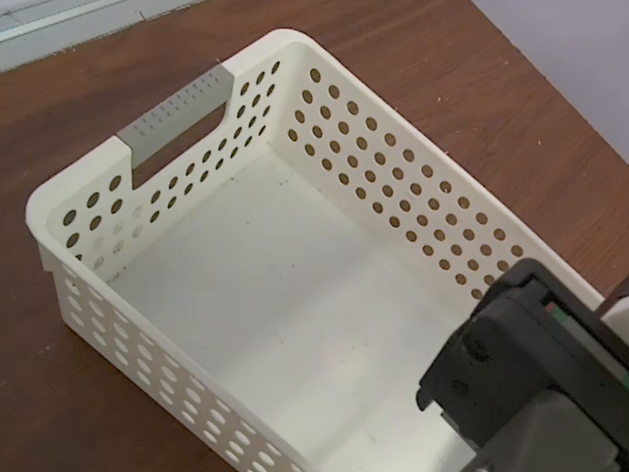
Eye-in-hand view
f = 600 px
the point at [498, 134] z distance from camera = 56.5 cm
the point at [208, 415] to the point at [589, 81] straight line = 56.0 cm
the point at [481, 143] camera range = 55.0 cm
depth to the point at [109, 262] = 35.7 cm
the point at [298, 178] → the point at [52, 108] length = 16.3 cm
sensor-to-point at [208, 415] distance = 29.1 cm
